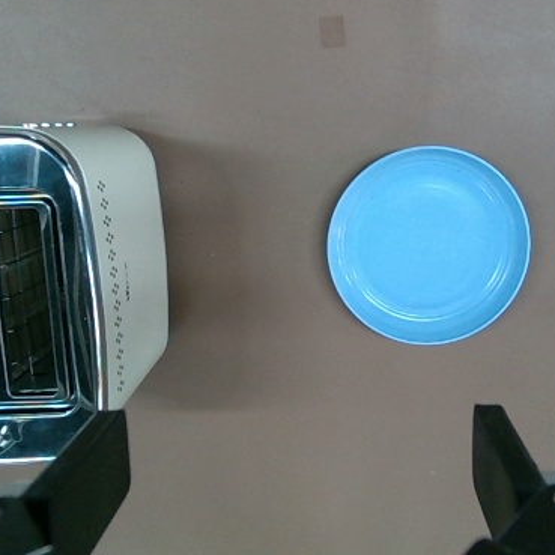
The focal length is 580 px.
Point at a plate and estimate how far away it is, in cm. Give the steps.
Pixel: (429, 238)
Endpoints: (328, 245), (530, 245)
Apparent span = 530 - 328 = 202 px
Physical span ≈ 19.9 cm
Depth = focal length · physical span / apparent span = 580 · 19.9 / 202 = 57.1 cm
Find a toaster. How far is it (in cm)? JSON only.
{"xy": [54, 200], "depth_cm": 40.0}
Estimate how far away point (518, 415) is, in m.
0.618
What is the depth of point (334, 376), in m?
0.610
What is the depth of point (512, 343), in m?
0.606
